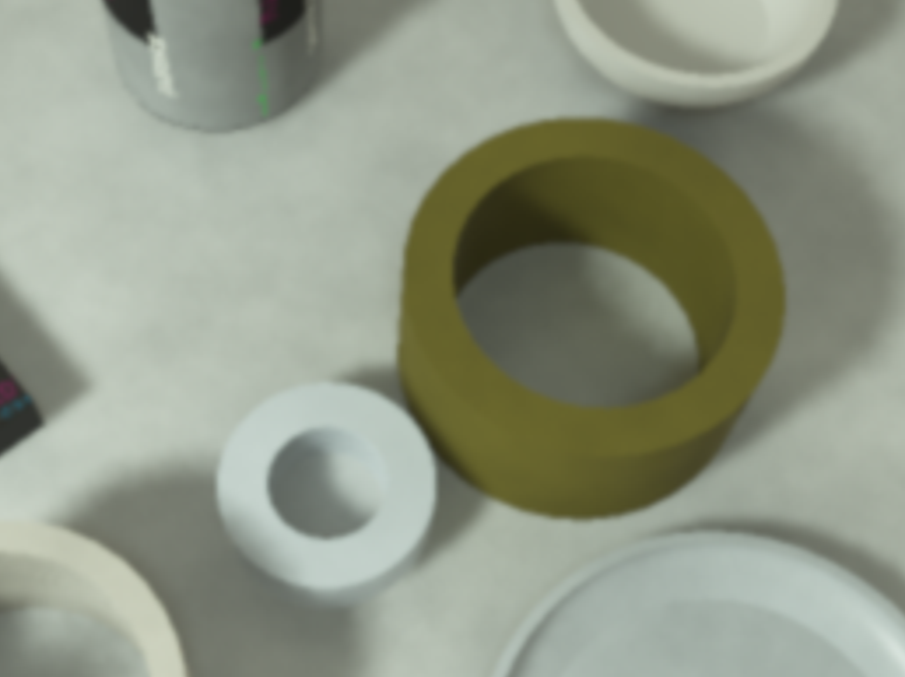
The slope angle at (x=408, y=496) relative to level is 0 deg.
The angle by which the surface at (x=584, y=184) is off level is 90 deg.
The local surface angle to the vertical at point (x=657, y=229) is 0 deg.
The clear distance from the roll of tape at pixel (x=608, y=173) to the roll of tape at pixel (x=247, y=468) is 0.5 cm.
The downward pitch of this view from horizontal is 63 deg.
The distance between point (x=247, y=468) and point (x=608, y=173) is 12.9 cm.
